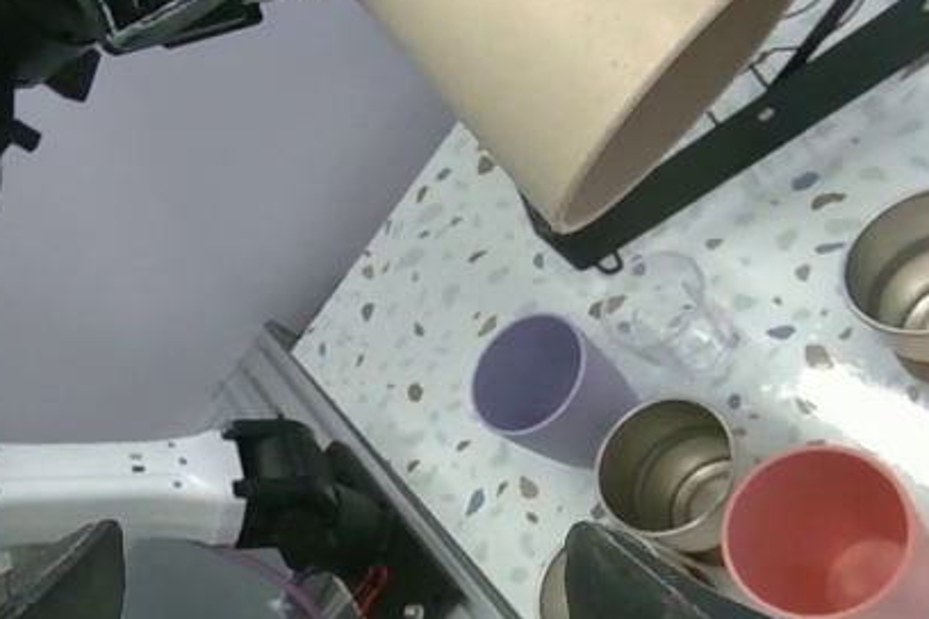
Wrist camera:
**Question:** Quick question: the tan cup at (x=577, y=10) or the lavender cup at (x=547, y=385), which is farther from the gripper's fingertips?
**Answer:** the lavender cup

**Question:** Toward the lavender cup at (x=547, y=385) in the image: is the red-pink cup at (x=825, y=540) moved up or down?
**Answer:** up

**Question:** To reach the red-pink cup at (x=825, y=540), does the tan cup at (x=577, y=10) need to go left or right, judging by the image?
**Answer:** right

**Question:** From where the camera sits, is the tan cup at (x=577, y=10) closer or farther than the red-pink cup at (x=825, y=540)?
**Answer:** closer

